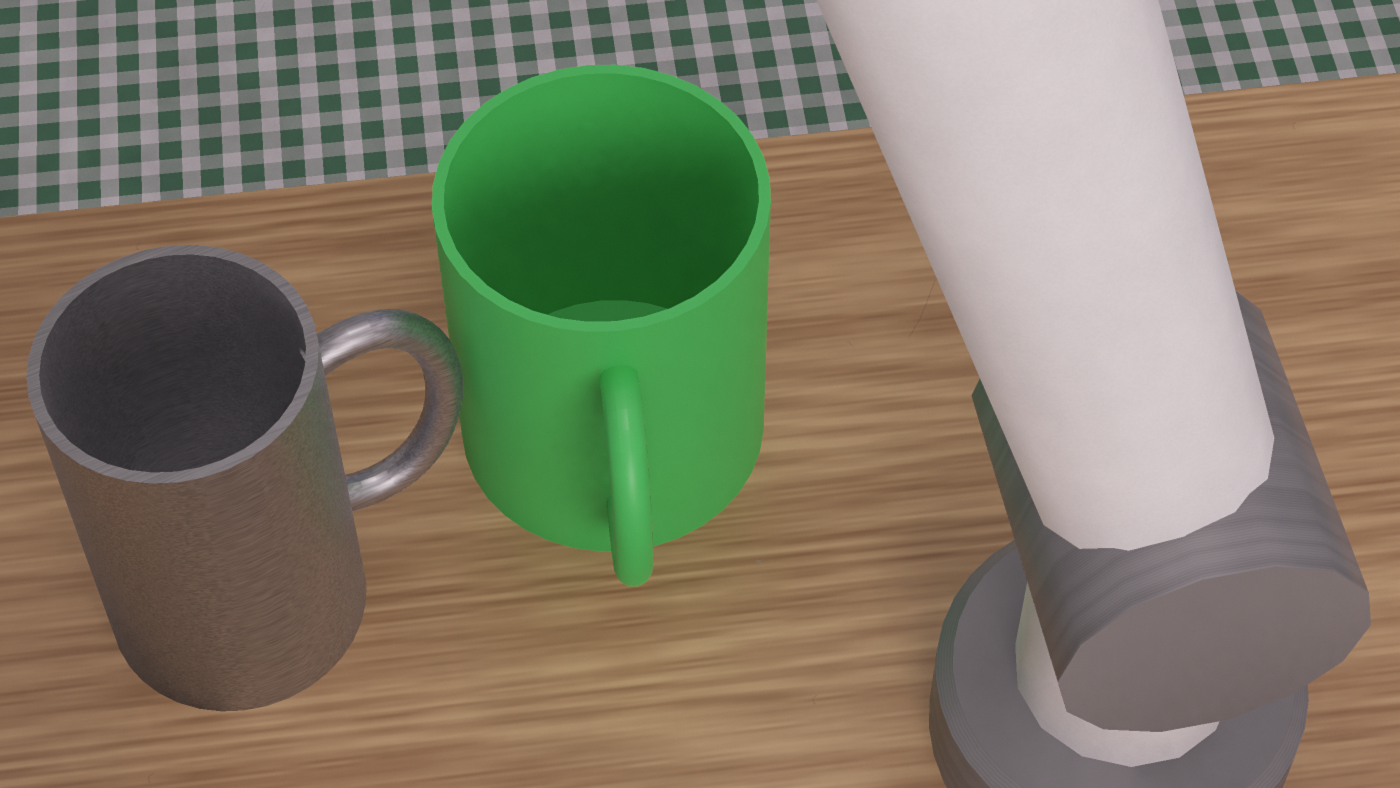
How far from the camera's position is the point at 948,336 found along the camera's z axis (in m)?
0.802

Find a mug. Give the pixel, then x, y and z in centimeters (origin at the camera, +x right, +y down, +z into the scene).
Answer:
[248, 526], at (-10.8, 3.2, 66.5)

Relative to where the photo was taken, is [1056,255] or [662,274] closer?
[1056,255]

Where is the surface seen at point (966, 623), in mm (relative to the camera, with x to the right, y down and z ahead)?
(68, 59, 709)

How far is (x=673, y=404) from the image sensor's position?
0.709 meters

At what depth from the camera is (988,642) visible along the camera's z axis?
70.6 cm

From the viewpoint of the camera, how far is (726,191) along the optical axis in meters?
0.737

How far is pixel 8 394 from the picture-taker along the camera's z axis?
79.1 centimetres

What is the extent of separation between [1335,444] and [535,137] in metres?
0.242

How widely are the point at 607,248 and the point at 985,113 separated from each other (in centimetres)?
33.1

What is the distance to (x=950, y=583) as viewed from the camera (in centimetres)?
75.6

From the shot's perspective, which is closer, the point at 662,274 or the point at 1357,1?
the point at 662,274

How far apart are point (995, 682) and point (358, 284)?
234 millimetres

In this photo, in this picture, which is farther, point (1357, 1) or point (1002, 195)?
point (1357, 1)

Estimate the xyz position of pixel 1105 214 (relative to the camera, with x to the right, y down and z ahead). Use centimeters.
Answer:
(7.2, -3.2, 49.2)

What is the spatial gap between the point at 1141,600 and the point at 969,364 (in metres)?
0.214

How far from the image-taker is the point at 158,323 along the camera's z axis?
0.698m

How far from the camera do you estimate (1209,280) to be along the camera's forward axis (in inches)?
21.02
